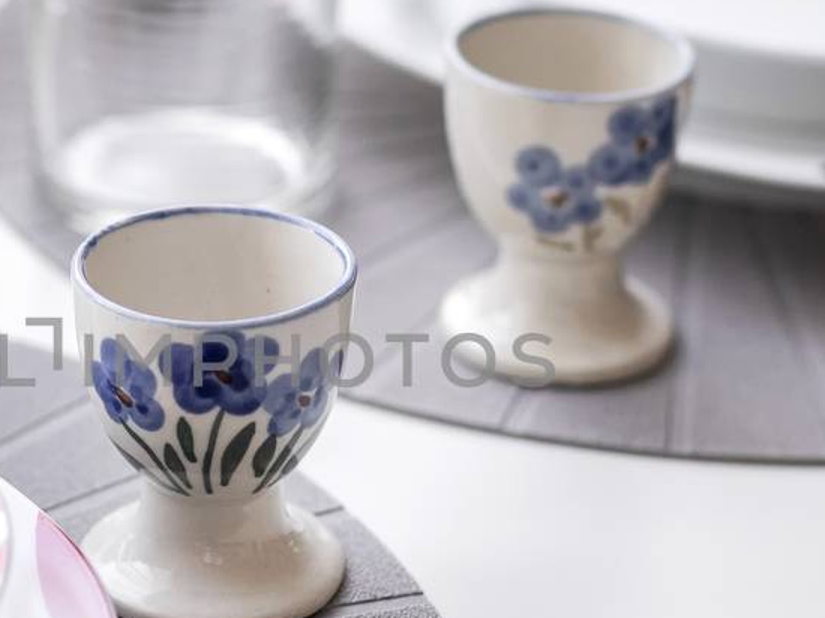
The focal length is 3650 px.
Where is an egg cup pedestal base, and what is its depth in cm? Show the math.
Position in the image: (215, 563)
Edges: (83, 551), (347, 567)
Span in pixels = √((347 − 83)² + (567 − 551)²) = 264 px
Real span ≈ 4.7 cm
Depth = focal length × real span ÷ span in pixels = 3650 × 4.7 ÷ 264 = 65.0 cm
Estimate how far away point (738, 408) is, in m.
0.728
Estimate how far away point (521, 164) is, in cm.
72.2
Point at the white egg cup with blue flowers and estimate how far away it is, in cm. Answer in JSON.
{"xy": [215, 411], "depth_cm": 63.2}
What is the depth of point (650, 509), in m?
0.700
